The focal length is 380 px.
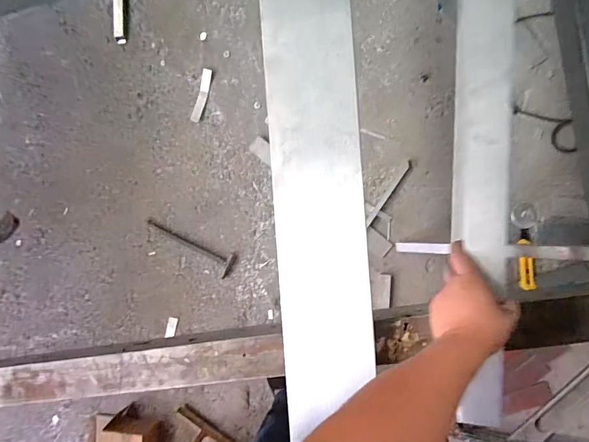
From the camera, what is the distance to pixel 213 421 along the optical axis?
1.19m

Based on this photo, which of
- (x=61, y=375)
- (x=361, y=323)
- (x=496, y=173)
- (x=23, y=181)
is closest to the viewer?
(x=496, y=173)

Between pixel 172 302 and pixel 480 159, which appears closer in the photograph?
pixel 480 159

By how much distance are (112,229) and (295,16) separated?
37.77 inches

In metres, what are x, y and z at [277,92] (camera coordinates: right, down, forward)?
(-0.026, -0.211, 0.621)

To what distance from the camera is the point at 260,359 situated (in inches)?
27.71

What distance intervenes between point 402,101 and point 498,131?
634 mm

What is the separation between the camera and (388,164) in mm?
1063

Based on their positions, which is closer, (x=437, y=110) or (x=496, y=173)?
(x=496, y=173)

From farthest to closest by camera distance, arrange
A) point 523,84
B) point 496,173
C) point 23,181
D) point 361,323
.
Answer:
point 23,181 → point 523,84 → point 361,323 → point 496,173

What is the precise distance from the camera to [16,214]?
1.37 meters

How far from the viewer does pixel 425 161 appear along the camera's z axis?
3.393ft

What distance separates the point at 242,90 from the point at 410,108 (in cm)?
49.6

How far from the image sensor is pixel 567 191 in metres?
0.94

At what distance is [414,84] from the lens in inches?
40.70

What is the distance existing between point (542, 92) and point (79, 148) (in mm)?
1431

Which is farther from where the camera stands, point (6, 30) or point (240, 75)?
point (6, 30)

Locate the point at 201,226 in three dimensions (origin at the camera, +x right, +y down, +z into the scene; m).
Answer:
(-0.283, 0.018, 1.198)

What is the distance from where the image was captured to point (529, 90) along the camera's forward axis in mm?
972

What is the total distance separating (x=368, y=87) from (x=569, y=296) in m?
0.73

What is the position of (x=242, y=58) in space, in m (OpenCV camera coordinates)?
(-0.151, -0.488, 1.148)

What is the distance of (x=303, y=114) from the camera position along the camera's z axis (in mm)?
621

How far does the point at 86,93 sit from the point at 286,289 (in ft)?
3.64
